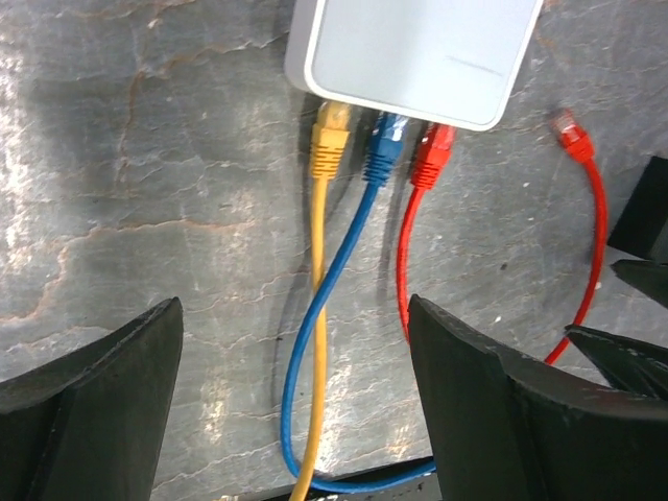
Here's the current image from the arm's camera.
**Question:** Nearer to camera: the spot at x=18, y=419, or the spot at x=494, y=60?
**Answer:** The spot at x=18, y=419.

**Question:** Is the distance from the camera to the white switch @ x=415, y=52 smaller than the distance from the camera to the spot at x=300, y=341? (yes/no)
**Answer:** Yes.

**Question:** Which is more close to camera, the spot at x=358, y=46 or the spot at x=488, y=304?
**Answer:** The spot at x=358, y=46.

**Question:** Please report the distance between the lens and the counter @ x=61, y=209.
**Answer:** 16.9cm.

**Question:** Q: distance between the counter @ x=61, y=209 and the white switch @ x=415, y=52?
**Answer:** 15.4cm.

